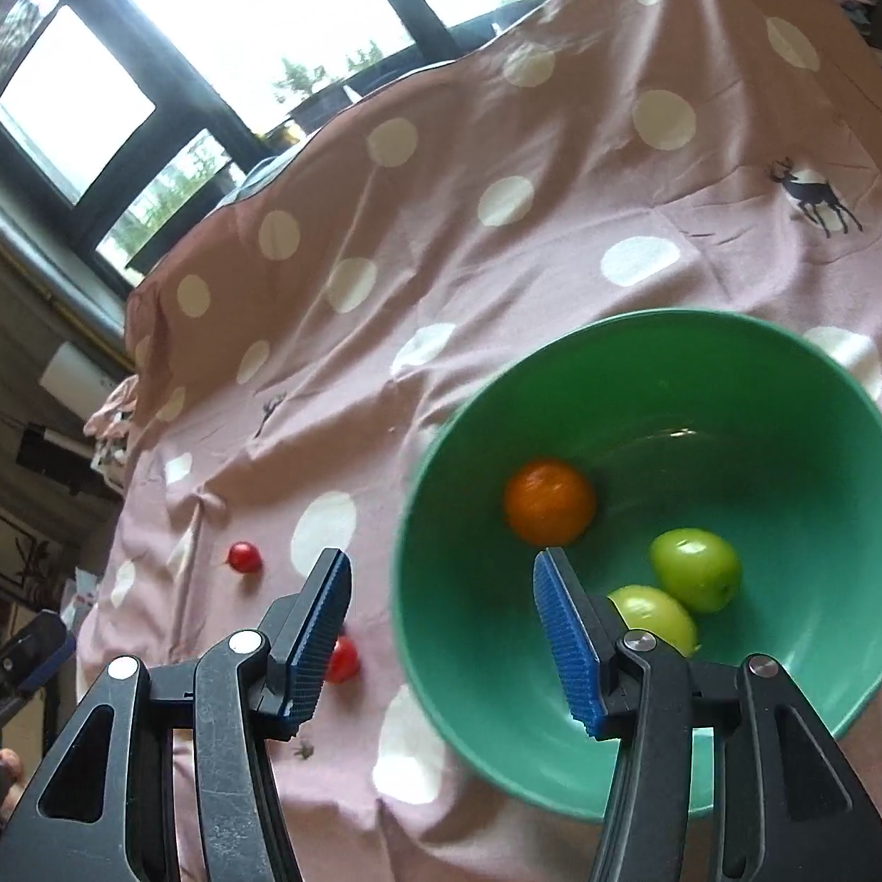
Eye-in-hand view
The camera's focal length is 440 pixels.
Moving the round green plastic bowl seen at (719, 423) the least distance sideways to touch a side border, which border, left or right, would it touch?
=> Right.
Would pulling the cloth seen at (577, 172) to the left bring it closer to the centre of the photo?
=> Yes.
